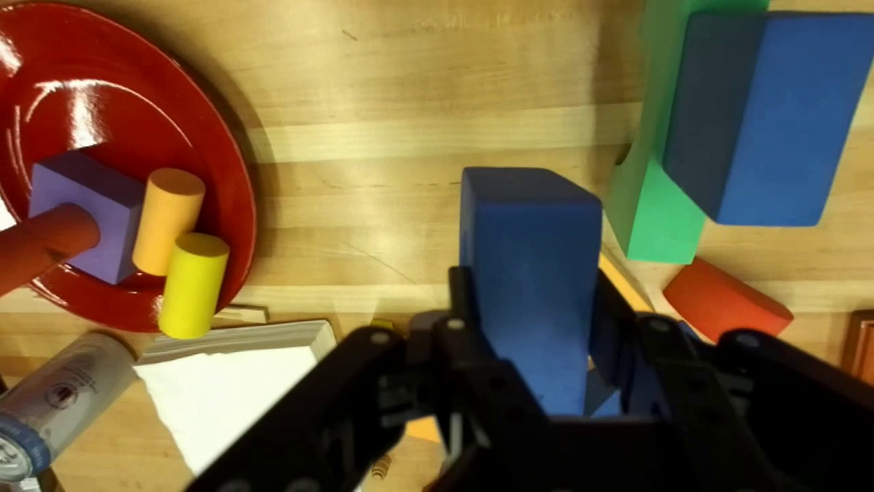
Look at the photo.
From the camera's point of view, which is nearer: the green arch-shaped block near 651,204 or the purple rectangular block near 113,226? the green arch-shaped block
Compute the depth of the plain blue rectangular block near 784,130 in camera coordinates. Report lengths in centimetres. approximately 17.4 centimeters
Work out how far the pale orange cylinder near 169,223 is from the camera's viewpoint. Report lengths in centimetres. approximately 36.1 centimeters
